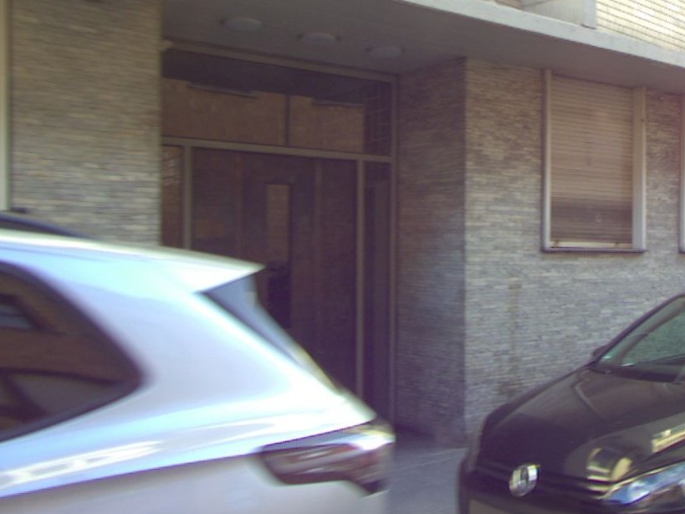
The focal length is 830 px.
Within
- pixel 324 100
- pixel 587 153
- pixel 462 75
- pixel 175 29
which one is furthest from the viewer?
pixel 324 100

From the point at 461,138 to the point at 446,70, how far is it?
1.88 feet

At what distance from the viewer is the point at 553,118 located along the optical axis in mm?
7209

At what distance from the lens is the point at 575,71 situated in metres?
7.30

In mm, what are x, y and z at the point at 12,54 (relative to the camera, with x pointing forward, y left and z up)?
(4991, 1778, 1079)

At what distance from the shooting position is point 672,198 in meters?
7.77

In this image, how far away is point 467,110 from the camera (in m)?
6.65

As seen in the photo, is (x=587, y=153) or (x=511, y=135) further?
(x=587, y=153)

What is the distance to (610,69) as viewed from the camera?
23.4 ft

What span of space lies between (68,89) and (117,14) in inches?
21.3

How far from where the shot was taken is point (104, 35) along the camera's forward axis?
528 centimetres

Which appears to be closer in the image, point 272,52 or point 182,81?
point 272,52

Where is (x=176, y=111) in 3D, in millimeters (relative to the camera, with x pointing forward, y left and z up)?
(11730, 2153, 1887)

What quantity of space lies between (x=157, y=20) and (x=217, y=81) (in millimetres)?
4101

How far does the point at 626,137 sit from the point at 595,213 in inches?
32.6

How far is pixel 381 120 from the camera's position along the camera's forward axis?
7.56 m

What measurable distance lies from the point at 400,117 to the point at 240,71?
237cm

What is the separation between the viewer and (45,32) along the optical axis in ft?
16.7

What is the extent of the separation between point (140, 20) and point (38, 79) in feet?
2.33

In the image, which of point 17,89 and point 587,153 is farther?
point 587,153

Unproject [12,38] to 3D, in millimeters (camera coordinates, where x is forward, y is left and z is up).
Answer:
(4993, 1781, 1164)

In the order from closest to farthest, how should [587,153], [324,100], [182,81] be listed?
[587,153]
[324,100]
[182,81]

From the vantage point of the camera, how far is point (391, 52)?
262 inches
